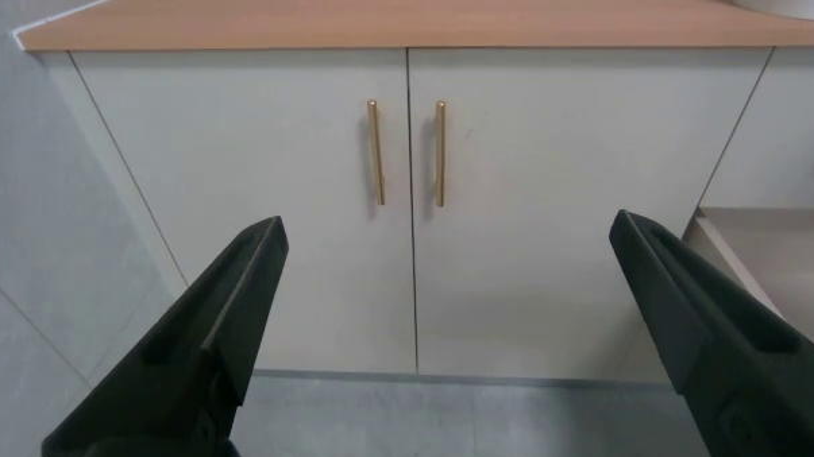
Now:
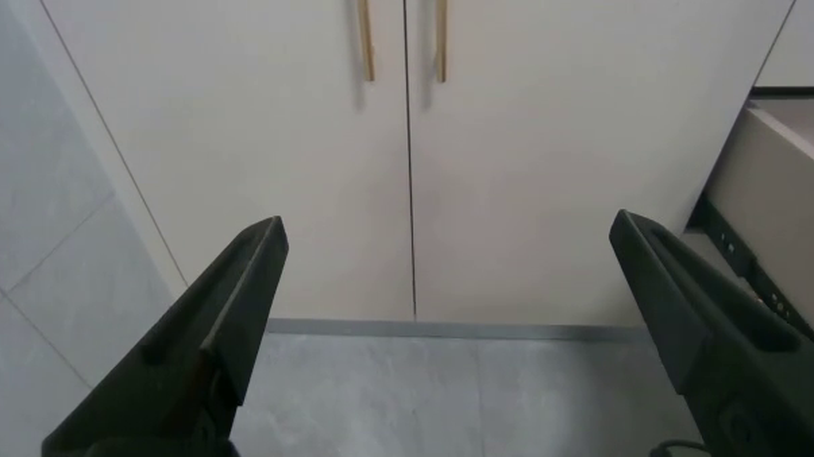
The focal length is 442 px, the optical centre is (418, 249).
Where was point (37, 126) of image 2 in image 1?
[102, 236]
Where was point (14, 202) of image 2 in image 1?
[86, 303]
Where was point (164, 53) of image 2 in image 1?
[208, 177]
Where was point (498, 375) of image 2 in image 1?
[491, 419]
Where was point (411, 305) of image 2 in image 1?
[413, 359]
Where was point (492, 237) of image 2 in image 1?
[484, 311]
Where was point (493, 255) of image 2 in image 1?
[485, 324]
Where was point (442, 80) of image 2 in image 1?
[440, 204]
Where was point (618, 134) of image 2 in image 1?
[589, 237]
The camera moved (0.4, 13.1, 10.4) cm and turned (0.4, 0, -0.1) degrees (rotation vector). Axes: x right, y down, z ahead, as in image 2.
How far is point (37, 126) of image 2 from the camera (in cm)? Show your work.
Same point in image 1: (102, 236)
Lens distortion: small
With the camera's turn undone = (102, 236) rotated by (-0.4, 0, 0.1) degrees = (102, 239)
Parallax in y = 239 − 126 = 113 px
Pixels from centre = 239 − 249 = -10 px
Depth = (focal length × move down − pixels from centre × move ahead) ÷ parallax = (442 × 13.1 − (-10) × 10.4) ÷ 113 = (5790.2 − (-104)) ÷ 113 = 5894.2 ÷ 113 = 52.2 cm
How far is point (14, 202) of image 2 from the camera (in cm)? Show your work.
Same point in image 1: (86, 303)
Lens distortion: small
With the camera's turn undone = (86, 303) rotated by (-0.4, 0, 0.1) degrees = (86, 306)
Parallax in y = 306 − 202 = 104 px
Pixels from centre = 306 − 249 = 57 px
Depth = (focal length × move down − pixels from centre × move ahead) ÷ parallax = (442 × 13.1 − 57 × 10.4) ÷ 104 = (5790.2 − 592.8) ÷ 104 = 5197.4 ÷ 104 = 50.0 cm
